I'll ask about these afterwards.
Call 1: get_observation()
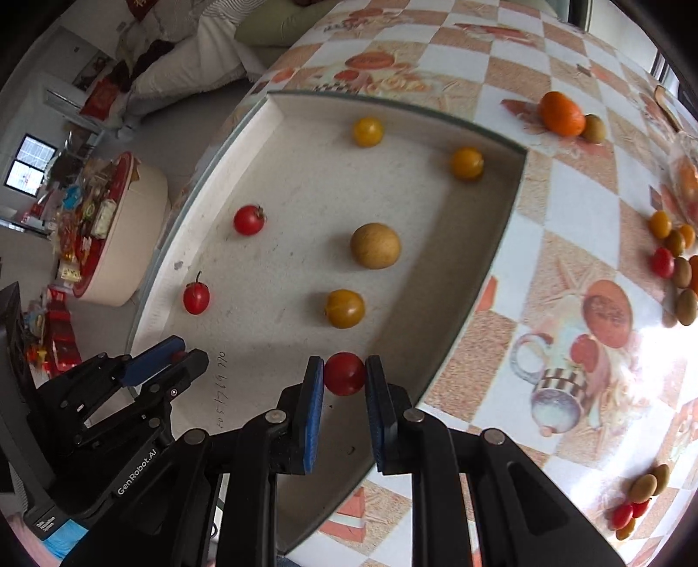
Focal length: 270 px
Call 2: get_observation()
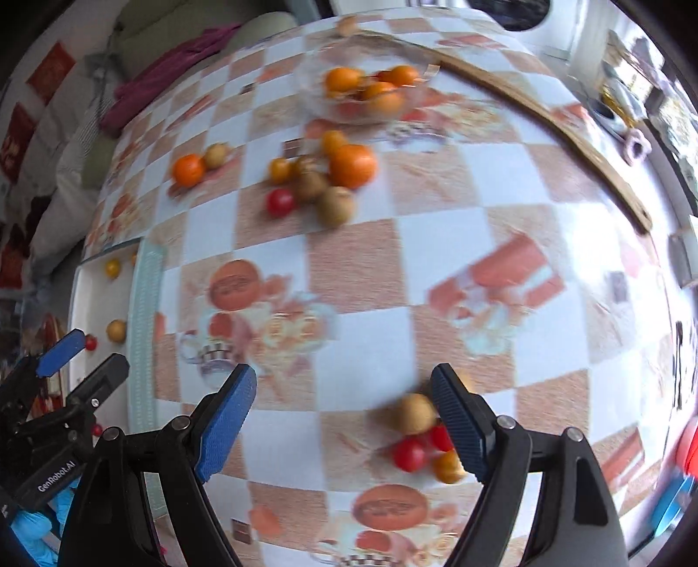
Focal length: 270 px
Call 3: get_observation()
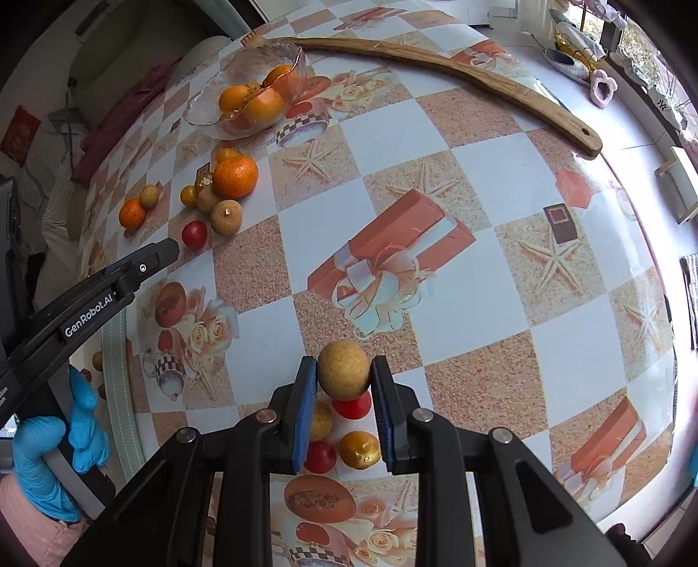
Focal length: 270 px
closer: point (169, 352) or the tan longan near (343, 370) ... tan longan near (343, 370)
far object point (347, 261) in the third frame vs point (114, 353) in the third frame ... point (114, 353) in the third frame
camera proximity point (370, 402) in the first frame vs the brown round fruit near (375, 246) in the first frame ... point (370, 402) in the first frame
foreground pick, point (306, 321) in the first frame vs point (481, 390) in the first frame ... point (481, 390) in the first frame
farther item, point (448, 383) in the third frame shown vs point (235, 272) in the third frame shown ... point (235, 272) in the third frame shown
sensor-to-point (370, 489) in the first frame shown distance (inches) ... 5.5
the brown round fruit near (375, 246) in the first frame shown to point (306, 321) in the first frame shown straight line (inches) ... 2.5
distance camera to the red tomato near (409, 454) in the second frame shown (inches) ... 5.3
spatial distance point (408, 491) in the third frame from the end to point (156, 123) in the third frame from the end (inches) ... 100.2
